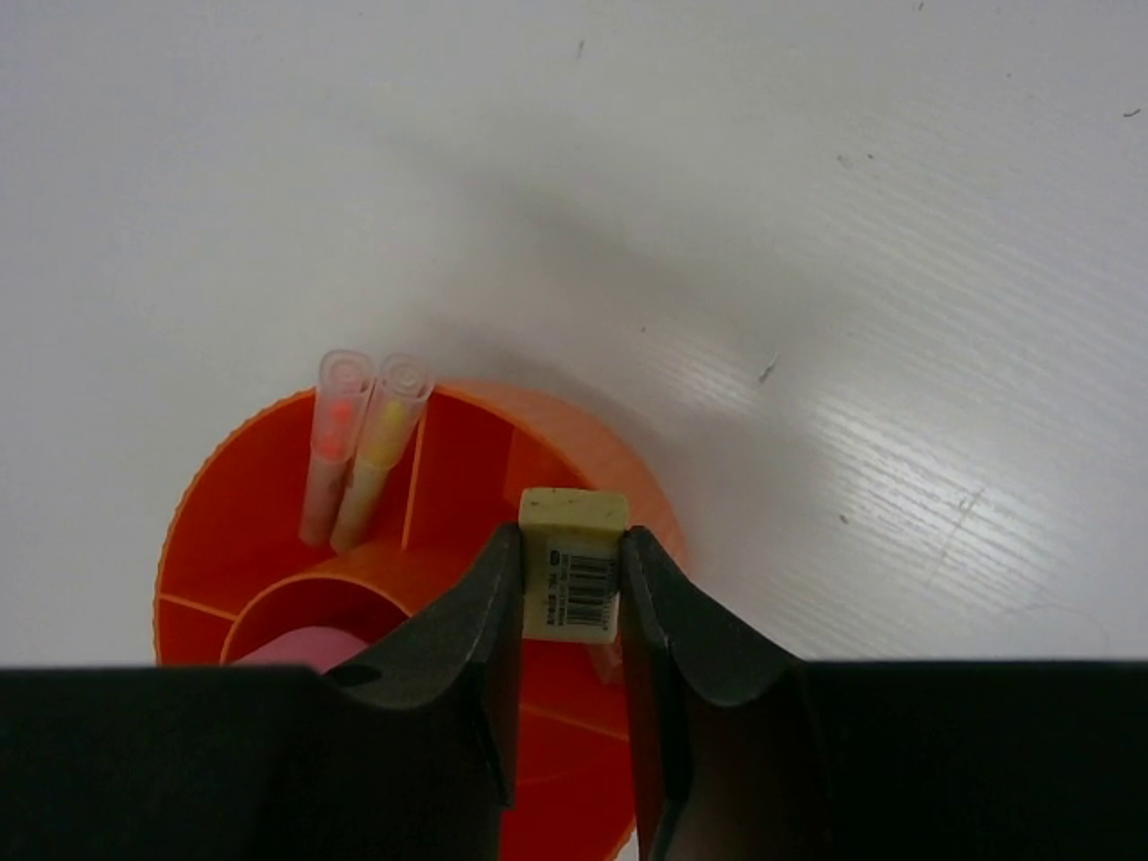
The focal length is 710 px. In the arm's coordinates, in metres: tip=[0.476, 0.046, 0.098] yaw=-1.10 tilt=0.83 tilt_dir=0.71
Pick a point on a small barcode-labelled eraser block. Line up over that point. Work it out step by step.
Small barcode-labelled eraser block: at (571, 528)
Where the gripper would land: (573, 541)
Gap right in the image ≈ 0.002 m
Gap up in the image ≈ 0.004 m
Image right, in the arm's axes = (cos(yaw), sin(yaw)) = (cos(-1.10), sin(-1.10)) = (0.454, -0.891)
Image up, in the arm's axes = (-sin(yaw), cos(yaw)) = (0.891, 0.454)
Move = gap right × image right + gap up × image up = 0.002 × (0.454, -0.891) + 0.004 × (0.891, 0.454) = (0.004, 0.000) m
New position = tip + move = (0.476, 0.046) + (0.004, 0.000) = (0.480, 0.046) m
Distance to move = √(0.004² + 0.000²) = 0.004 m
Lined up to begin with (within 0.02 m)? 0.004 < 0.02, so yes
